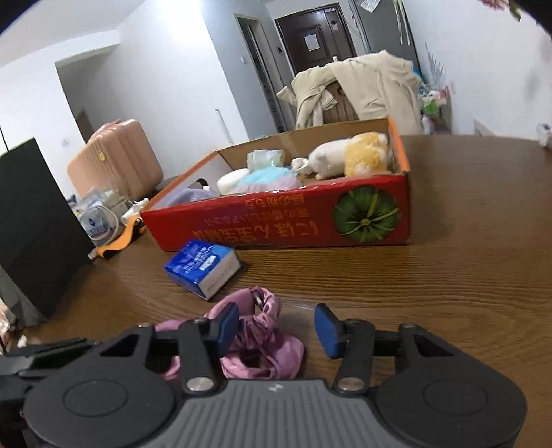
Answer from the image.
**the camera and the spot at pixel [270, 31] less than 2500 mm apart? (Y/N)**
N

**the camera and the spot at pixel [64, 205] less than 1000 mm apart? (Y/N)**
Y

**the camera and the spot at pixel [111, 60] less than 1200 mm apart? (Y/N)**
N

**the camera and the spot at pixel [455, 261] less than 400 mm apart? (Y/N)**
Y

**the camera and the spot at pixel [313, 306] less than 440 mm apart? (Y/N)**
Y

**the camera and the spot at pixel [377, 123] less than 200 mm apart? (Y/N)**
N

